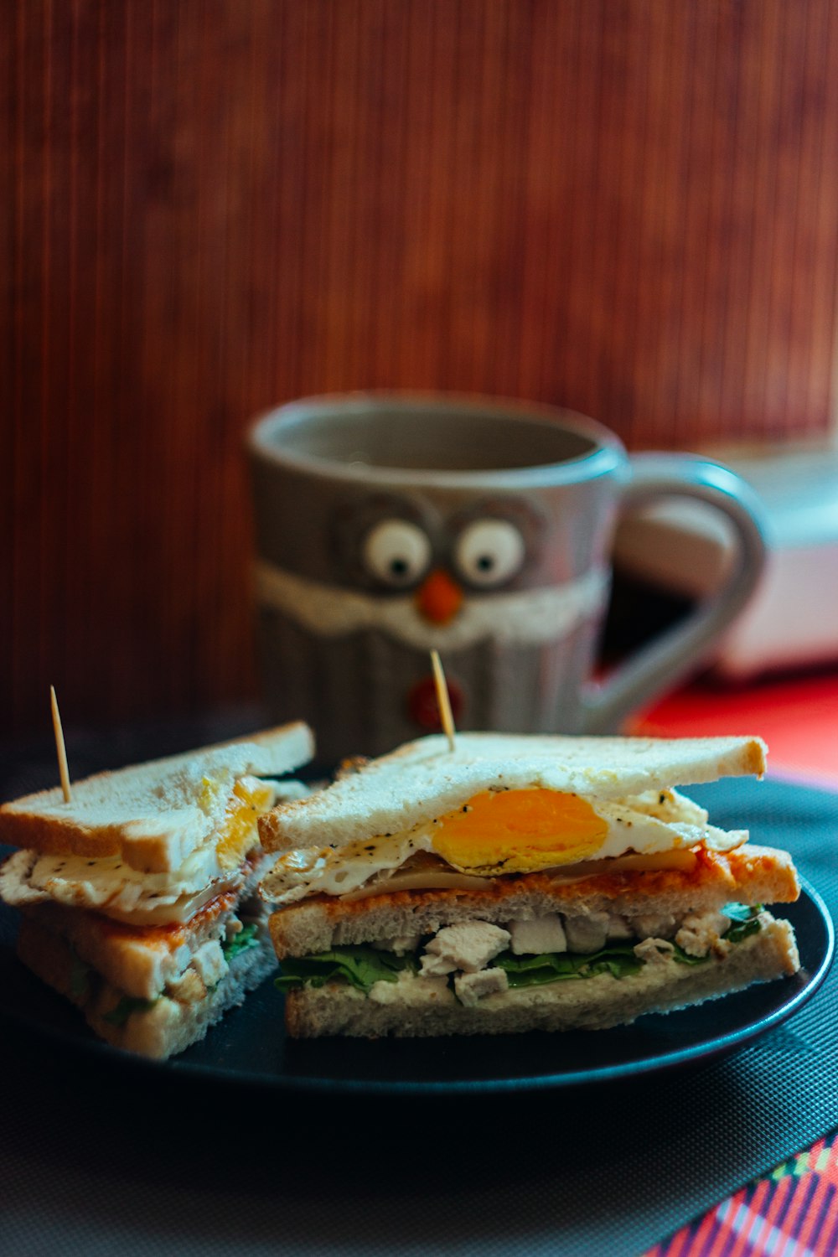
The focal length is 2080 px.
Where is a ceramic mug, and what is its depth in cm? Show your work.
Pixel: (462, 567)
Opposite edges: (259, 563), (760, 567)
Size in pixels = √((760 − 259)² + (567 − 563)²) = 501 px
Actual size ≈ 14.7 cm
Depth = focal length × actual size / size in pixels = 2080 × 14.7 / 501 = 61.0 cm
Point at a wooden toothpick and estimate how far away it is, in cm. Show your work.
Pixel: (60, 746)
Opposite edges: (52, 685), (68, 802)
Size in pixels = √((68 − 52)² + (802 − 685)²) = 118 px
Actual size ≈ 2.7 cm
Depth = focal length × actual size / size in pixels = 2080 × 2.7 / 118 = 47.6 cm
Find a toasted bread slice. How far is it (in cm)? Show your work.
Pixel: (545, 1000)
Opposite edges: (289, 1026), (798, 965)
Size in pixels = √((798 − 289)² + (1026 − 965)²) = 513 px
Actual size ≈ 11.1 cm
Depth = focal length × actual size / size in pixels = 2080 × 11.1 / 513 = 45.0 cm
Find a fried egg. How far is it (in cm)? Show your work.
Pixel: (504, 840)
Opposite edges: (266, 877), (745, 832)
Size in pixels = √((745 − 266)² + (877 − 832)²) = 481 px
Actual size ≈ 10.7 cm
Depth = focal length × actual size / size in pixels = 2080 × 10.7 / 481 = 46.3 cm
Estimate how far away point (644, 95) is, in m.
0.783
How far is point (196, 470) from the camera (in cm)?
71.1
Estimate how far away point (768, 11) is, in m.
0.804
